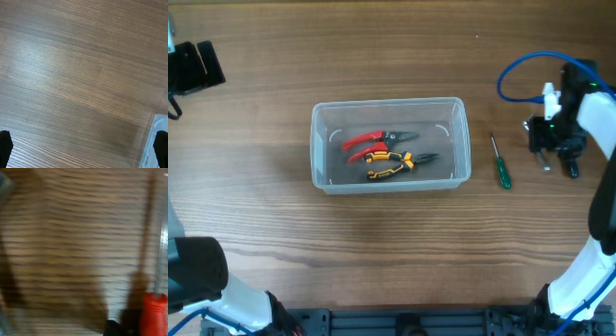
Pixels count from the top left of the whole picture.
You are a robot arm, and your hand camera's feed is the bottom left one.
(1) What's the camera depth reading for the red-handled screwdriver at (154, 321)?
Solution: ~89 mm
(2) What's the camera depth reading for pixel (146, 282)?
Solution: ~99 mm
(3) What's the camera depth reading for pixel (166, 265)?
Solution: ~98 mm
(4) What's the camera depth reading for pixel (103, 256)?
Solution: ~90 mm
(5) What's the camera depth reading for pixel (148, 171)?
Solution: ~82 mm
